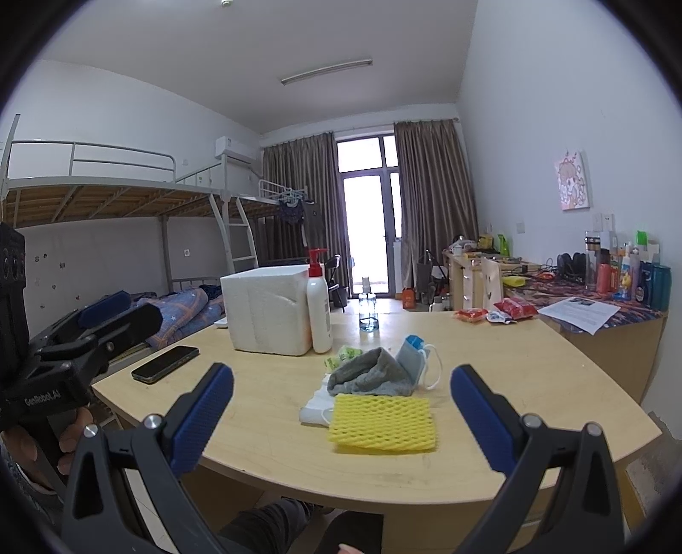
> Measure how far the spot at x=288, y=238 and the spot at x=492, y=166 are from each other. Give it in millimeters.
about 3157 mm
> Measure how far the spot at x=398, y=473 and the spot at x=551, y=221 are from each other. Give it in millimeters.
about 1754 mm
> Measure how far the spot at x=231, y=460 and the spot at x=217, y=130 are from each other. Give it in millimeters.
about 4097 mm
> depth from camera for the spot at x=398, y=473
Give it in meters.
about 0.196 m
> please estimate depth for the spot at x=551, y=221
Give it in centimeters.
about 122.4 cm
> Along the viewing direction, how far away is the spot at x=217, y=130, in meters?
about 2.975 m
